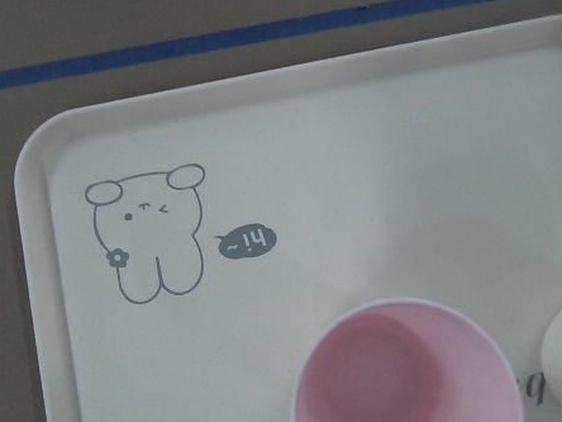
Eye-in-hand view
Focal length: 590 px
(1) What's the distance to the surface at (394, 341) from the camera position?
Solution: Somewhere near 279 millimetres.
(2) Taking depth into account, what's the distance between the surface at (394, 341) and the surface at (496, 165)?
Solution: They're about 101 millimetres apart.
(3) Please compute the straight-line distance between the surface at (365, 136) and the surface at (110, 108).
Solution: Around 127 millimetres.
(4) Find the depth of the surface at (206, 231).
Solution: Approximately 288 millimetres.
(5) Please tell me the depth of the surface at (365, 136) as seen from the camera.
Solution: The depth is 295 millimetres.
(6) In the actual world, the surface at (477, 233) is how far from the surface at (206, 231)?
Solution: The distance is about 132 millimetres.
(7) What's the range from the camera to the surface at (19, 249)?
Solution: Its depth is about 289 millimetres.
